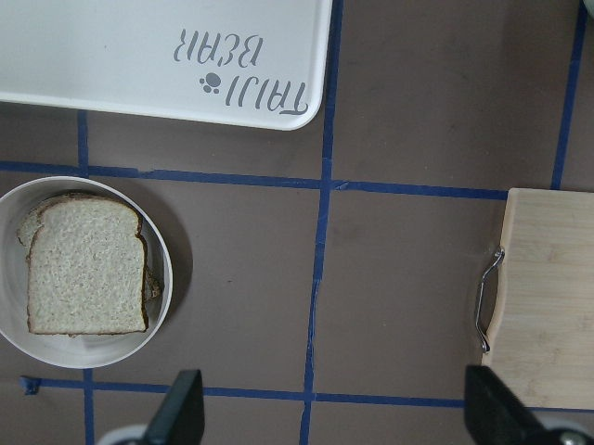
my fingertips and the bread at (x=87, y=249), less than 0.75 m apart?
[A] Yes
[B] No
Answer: [A]
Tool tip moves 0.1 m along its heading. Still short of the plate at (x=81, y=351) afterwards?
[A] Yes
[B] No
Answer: [A]
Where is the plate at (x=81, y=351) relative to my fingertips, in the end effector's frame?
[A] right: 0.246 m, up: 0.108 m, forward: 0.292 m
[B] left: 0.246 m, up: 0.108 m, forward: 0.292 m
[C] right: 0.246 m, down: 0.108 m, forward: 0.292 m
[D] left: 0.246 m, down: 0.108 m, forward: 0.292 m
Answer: [D]
